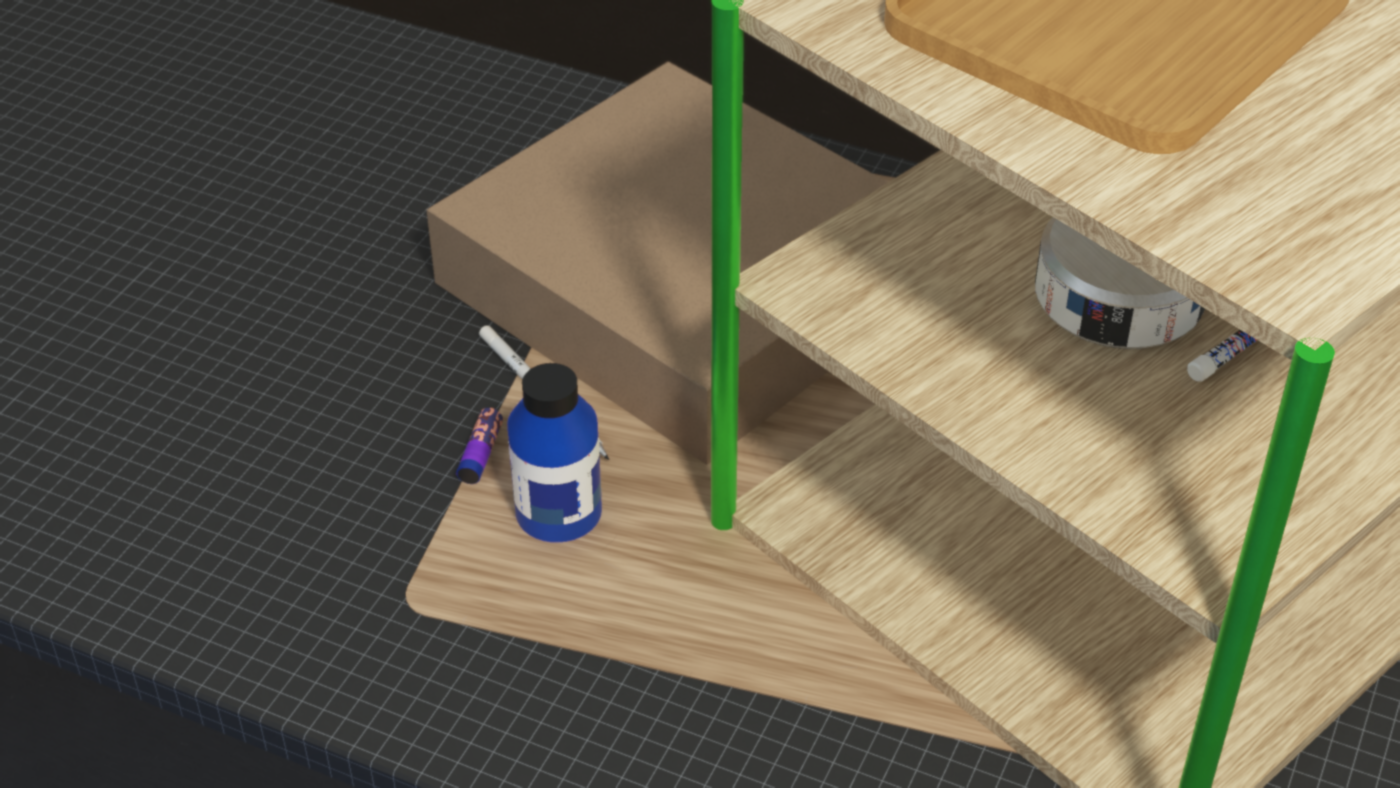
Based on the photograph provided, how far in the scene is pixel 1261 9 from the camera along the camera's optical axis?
937mm

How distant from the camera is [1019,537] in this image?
116.5 centimetres

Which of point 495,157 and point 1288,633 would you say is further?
point 495,157

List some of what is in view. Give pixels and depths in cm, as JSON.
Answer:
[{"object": "bottle", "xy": [554, 456], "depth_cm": 112.9}]

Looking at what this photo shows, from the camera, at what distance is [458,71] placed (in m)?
1.506

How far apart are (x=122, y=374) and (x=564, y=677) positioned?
1.199 ft

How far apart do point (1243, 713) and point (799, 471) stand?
0.924 feet

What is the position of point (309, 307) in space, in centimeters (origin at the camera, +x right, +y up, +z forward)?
(-24.7, 5.5, 132.3)

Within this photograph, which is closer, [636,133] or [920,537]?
[920,537]

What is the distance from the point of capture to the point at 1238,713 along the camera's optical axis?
107.7cm

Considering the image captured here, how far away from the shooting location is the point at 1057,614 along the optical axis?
1.125 metres

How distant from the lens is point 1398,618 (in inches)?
44.19

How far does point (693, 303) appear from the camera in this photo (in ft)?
4.038

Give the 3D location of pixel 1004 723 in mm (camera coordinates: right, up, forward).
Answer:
(156, -169, 1073)

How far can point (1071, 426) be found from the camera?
98.9cm

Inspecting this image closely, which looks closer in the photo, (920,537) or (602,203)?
(920,537)

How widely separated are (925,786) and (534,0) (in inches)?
92.35

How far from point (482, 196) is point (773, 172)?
18.3 centimetres
